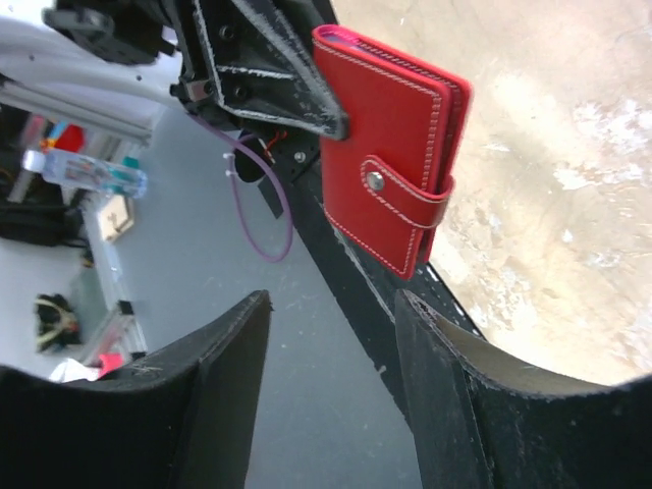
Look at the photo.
### From the camera, how far is the point at (67, 127)?
1089mm

### please estimate depth for the point at (261, 109)
215mm

### How far away does the point at (636, 336) sit from the point where this was shot?
294mm

### Please report the distance between the lens and the point at (68, 290).
2512mm

### Where along the depth axis is the point at (289, 254), counting from the camera?
510mm

### Along the viewing direction, how far away is the point at (511, 340)?
347mm

